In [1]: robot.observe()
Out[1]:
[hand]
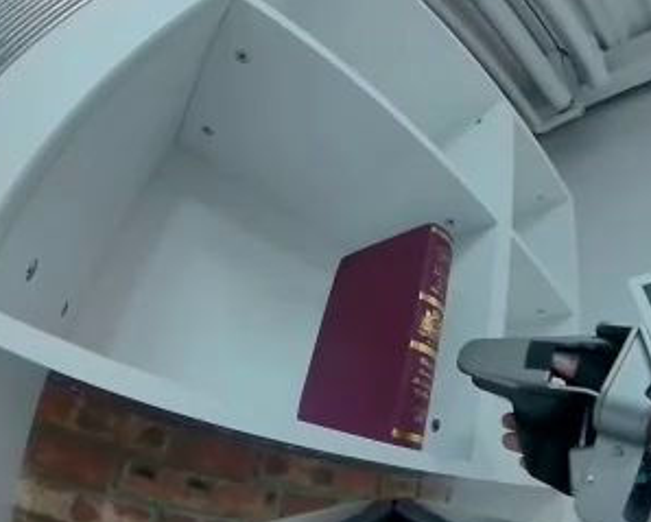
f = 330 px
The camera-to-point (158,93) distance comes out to 28.0 cm.
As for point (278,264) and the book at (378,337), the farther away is point (278,264).
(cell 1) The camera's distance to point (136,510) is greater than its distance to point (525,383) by 17.6 cm.
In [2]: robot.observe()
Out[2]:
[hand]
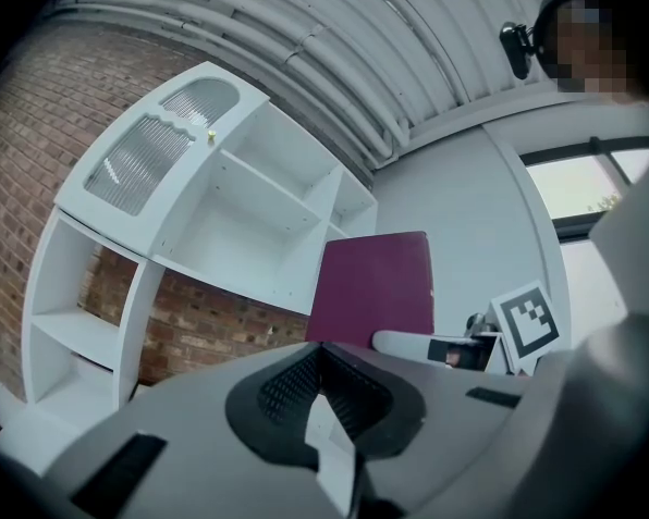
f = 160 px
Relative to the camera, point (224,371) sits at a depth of 6.1 cm.
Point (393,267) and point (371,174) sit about 159.8 cm from each other.
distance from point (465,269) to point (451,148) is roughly 101.0 cm
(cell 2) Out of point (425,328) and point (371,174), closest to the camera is point (425,328).
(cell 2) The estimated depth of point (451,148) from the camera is 97.2 cm.
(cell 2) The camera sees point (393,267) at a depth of 20.7 cm.
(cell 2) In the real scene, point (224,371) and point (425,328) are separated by 18.1 cm, point to point.
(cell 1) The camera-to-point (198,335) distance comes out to 40.5 cm.
